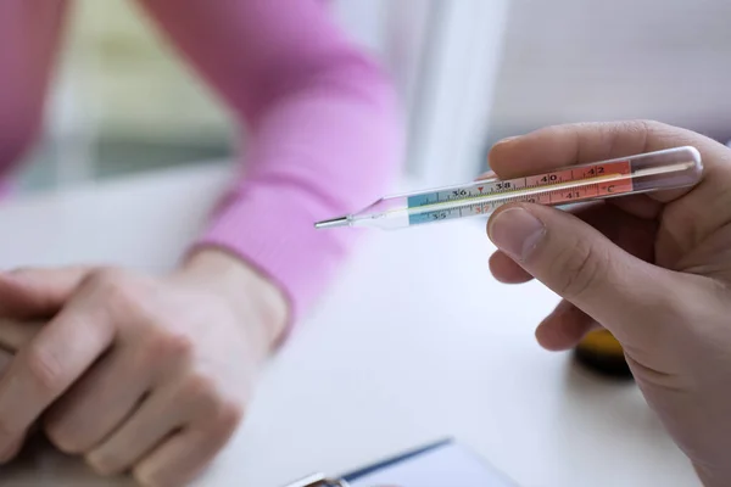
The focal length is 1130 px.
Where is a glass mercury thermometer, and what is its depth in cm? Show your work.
Location: (534, 190)
Endpoints: (318, 223), (702, 164)
Apparent span = √((702 - 318)² + (223 - 164)²) = 389 px
Actual span ≈ 12.2 cm
Depth = focal length · actual span / apparent span = 1130 · 12.2 / 389 = 35.4 cm
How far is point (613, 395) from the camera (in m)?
0.46
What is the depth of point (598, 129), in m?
0.36
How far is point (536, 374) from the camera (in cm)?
46.5
